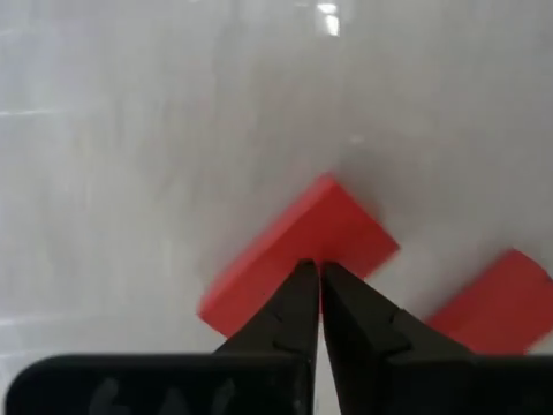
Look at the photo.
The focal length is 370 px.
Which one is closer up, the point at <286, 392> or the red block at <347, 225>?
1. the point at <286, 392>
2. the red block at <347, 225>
1
